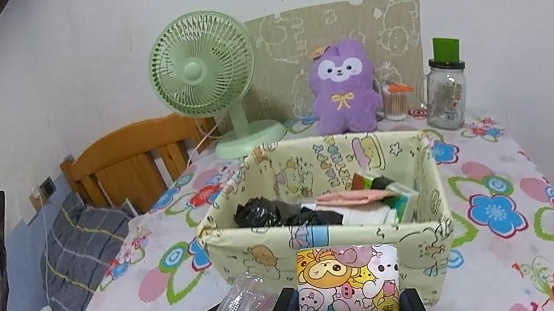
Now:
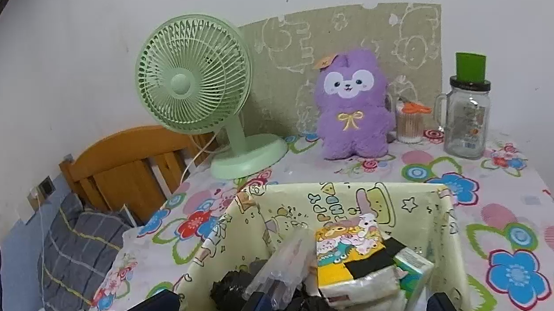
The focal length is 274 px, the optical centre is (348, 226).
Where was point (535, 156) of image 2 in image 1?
[513, 130]
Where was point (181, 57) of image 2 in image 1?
[194, 48]
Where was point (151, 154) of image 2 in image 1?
[154, 146]
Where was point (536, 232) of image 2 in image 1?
[511, 182]
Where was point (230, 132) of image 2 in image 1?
[233, 117]
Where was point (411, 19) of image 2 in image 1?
[393, 12]
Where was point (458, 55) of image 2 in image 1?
[434, 40]
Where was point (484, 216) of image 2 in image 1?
[464, 170]
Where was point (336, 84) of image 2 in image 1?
[329, 70]
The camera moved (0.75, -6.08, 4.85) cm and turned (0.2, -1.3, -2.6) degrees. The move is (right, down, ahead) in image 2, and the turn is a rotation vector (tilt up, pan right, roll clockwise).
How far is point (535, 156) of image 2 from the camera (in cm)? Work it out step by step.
Match in image 1: (513, 130)
Lens distortion: too large to triangulate
Depth by eye ≈ 54.8 cm
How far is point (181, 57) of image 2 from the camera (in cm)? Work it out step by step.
Match in image 1: (194, 48)
Lens distortion: too large to triangulate
Depth by eye ≈ 28.7 cm
